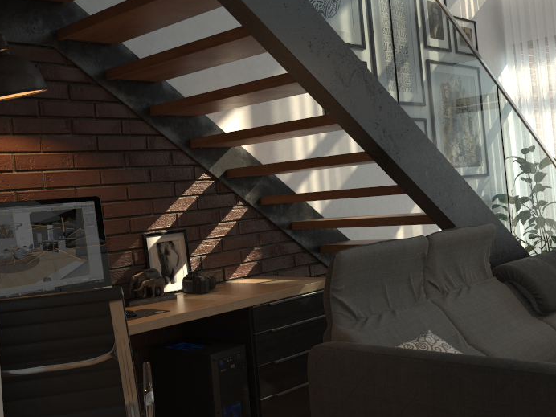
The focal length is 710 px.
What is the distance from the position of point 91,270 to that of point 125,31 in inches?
43.8

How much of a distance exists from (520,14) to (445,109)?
3.42 m

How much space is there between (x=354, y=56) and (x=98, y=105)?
1.32 metres

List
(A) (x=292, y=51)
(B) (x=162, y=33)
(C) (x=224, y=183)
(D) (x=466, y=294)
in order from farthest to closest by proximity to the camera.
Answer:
(C) (x=224, y=183) → (B) (x=162, y=33) → (D) (x=466, y=294) → (A) (x=292, y=51)

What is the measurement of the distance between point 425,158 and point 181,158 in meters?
1.32

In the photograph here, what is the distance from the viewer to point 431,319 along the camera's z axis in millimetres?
3021

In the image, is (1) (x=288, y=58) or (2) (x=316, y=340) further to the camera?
(2) (x=316, y=340)

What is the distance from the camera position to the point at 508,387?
2.12 m

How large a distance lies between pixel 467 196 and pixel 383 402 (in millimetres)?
1594

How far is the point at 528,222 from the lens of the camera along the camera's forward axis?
4.32 metres

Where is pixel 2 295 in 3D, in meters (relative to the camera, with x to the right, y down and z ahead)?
(-1.12, 0.35, 2.96)

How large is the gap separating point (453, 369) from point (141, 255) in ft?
6.30

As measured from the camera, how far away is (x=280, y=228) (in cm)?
440

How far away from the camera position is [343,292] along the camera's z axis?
2.76 m

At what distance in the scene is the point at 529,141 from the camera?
4394mm

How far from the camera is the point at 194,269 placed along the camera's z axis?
3919 mm

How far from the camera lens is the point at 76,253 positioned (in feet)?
10.6

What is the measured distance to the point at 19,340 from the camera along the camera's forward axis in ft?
6.82

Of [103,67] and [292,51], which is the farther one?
[103,67]

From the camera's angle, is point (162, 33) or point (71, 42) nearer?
point (71, 42)

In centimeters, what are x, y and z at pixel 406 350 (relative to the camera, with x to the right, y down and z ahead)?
(43, 48, 242)

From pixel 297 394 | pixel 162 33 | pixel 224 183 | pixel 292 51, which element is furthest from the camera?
pixel 224 183

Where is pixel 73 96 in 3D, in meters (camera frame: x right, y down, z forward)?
(-0.98, -0.54, 3.43)
